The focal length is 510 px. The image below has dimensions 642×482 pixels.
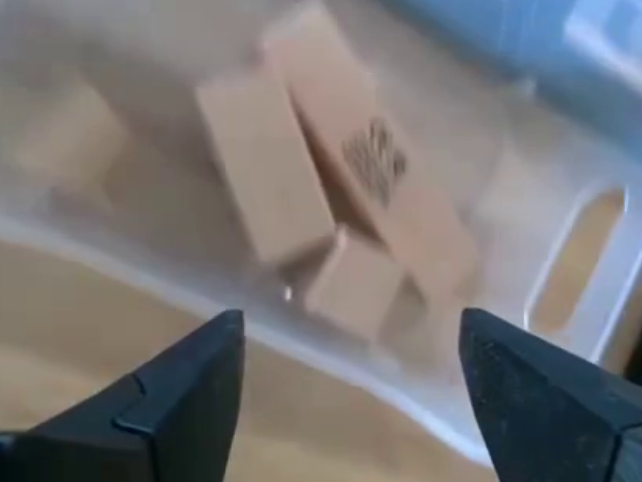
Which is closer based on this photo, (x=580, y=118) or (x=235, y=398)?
(x=235, y=398)

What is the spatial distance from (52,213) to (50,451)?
0.558 ft

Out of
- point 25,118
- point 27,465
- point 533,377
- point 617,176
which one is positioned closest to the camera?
point 27,465

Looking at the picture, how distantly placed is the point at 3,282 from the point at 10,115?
6.1cm

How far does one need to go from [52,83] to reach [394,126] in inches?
5.11

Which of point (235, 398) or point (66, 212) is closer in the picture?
point (235, 398)

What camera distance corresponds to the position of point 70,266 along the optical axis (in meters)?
0.190

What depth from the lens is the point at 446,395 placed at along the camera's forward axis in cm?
23.8

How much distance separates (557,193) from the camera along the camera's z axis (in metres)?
0.248

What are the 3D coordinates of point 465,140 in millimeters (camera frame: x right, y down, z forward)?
(64, -45, 227)

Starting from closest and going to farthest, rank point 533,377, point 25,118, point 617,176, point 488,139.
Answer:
point 533,377 → point 25,118 → point 488,139 → point 617,176

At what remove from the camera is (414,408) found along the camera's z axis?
23.4 cm

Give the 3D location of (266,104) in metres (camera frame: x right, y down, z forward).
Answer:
(-0.018, -0.046, 0.169)

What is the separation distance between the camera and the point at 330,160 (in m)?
0.192

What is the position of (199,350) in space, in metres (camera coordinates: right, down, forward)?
(-0.020, 0.018, 0.083)

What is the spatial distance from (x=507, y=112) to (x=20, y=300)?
216mm

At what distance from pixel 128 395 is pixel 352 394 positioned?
0.169m

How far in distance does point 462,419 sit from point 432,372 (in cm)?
2.9

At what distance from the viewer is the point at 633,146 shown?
247mm

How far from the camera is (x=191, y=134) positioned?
0.200 m

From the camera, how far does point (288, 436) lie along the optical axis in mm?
218

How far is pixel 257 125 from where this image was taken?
6.67 inches

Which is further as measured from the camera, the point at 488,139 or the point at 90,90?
the point at 488,139
